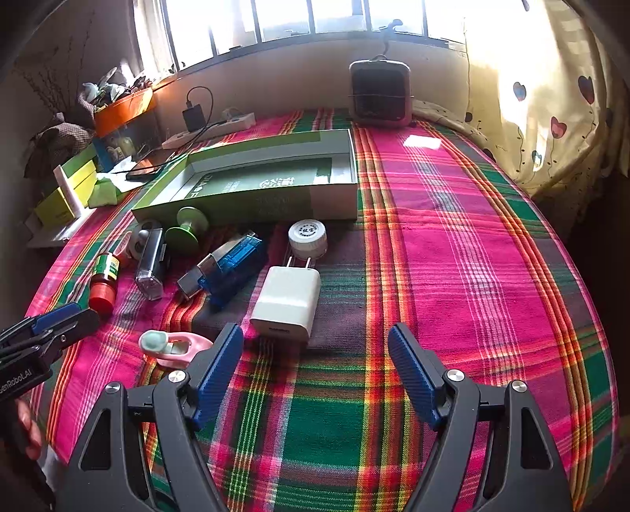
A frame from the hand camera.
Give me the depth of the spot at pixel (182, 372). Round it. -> 7 cm.
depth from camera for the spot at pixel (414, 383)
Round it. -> 8 cm.
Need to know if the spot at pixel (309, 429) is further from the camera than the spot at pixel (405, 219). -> No.
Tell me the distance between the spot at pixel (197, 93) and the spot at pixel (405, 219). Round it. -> 70 cm.
